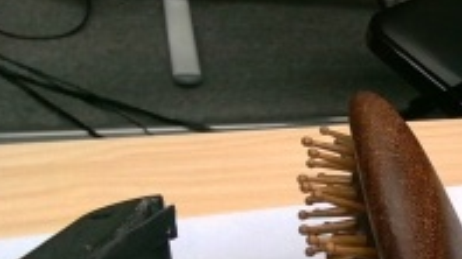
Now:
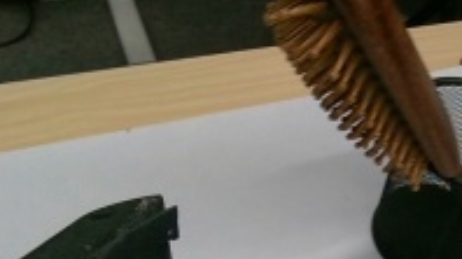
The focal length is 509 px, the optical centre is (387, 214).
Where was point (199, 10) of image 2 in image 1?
[251, 26]
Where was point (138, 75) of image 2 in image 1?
[170, 148]
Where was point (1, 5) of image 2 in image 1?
out of view
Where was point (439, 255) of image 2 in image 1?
out of view
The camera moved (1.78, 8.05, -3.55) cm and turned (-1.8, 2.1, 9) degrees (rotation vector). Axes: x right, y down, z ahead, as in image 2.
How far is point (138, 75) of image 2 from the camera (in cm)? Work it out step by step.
Match in image 1: (170, 148)
Lens distortion: small
Without the rotation = (170, 148) rotated by (1.8, -2.1, -9) degrees = (138, 168)
Parallax in y = 168 - 75 = 93 px
Pixels from centre = 168 - 214 = -46 px
Depth = (focal length * move down - pixels from centre * move ahead) / parallax = (509 * 8.05 - (-46) * (-3.55)) / 93 = (4097.45 - 163.3) / 93 = 3934.15 / 93 = 42.3 cm
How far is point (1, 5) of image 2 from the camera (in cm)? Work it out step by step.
Match in image 1: out of view, so can't triangulate
Estimated depth ≈ 137.2 cm
